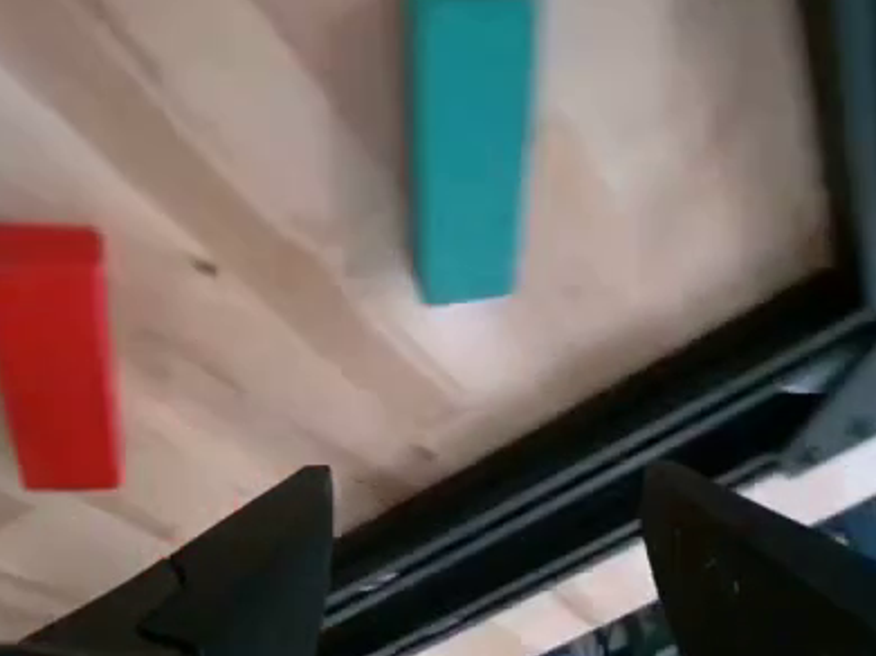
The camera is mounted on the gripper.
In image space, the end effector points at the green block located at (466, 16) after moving up.
